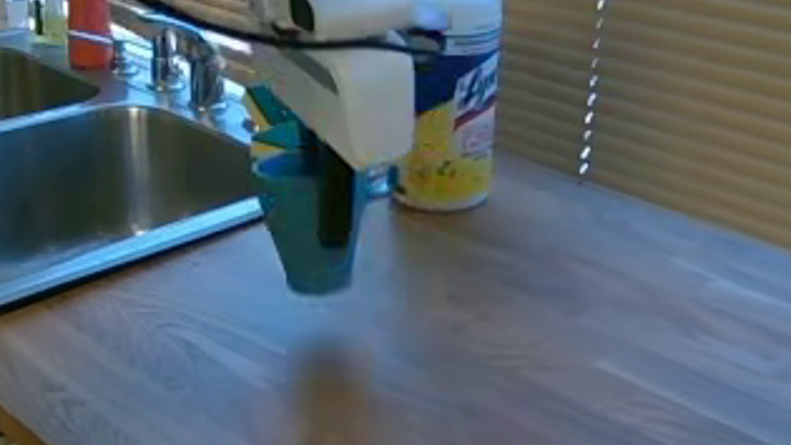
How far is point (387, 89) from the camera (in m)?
0.579
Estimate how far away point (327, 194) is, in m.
0.692
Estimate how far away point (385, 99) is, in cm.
58.1
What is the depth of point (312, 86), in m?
0.639
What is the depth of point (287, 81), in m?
0.683
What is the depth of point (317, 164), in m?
0.693
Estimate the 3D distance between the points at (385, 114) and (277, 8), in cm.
9.4
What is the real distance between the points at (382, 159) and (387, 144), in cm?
1.0
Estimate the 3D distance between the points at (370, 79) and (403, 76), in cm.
2.1
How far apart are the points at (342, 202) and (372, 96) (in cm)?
13.3
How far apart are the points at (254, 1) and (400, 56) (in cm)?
10.8
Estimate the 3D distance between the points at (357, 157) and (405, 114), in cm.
3.8
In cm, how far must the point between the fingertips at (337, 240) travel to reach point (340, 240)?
1.0
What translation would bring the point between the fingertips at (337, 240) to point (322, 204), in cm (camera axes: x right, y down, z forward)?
-1.0, -2.2, -2.7
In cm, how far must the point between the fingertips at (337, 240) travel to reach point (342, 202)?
4.0
